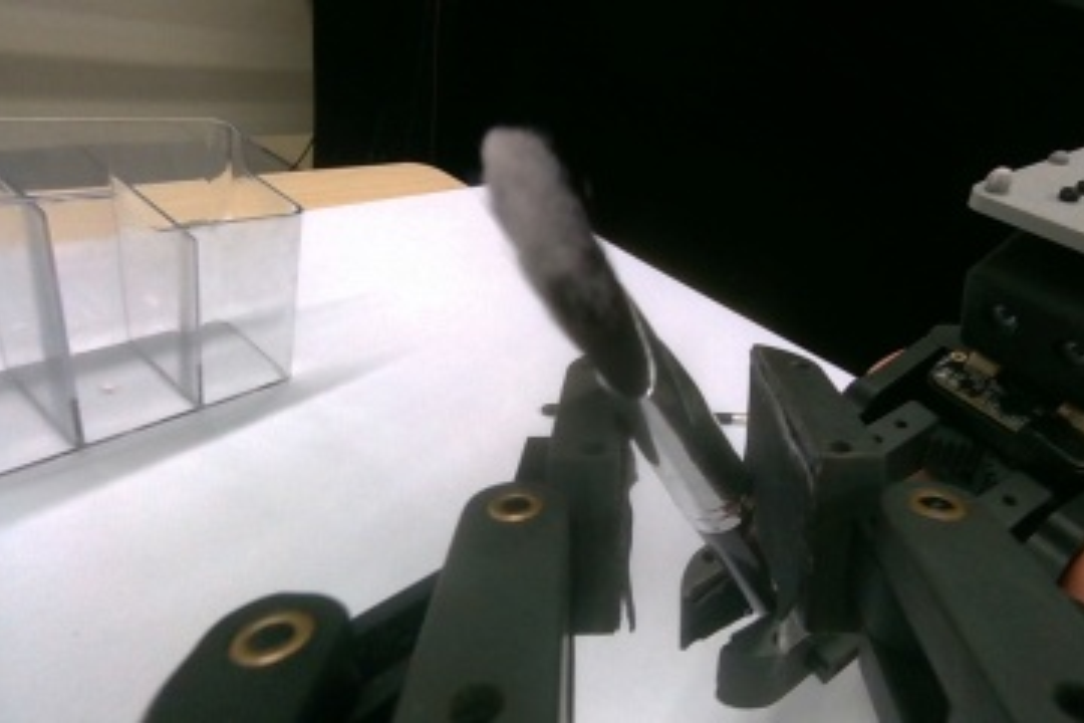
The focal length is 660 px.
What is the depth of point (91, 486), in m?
0.226
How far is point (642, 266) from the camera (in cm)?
53.3
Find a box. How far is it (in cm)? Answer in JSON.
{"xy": [146, 233], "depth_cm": 21.3}
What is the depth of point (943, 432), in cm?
17.9
